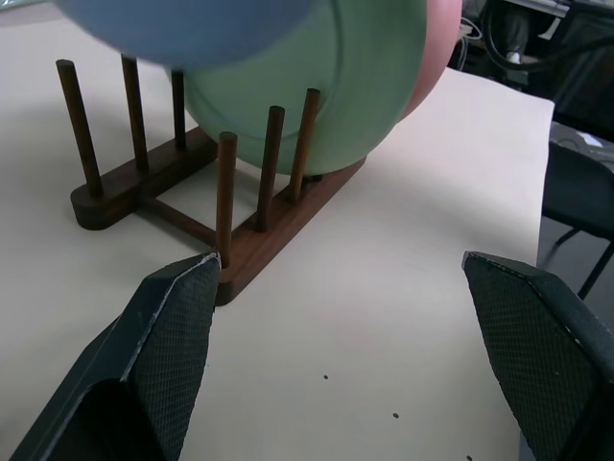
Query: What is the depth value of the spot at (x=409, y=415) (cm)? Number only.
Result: 18.1
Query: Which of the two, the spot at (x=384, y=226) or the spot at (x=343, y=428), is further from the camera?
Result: spot at (x=384, y=226)
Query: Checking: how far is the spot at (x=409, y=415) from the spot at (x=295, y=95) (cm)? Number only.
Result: 18.4
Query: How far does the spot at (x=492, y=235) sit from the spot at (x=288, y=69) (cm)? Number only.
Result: 20.7
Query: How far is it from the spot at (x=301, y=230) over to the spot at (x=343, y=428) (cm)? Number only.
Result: 13.4
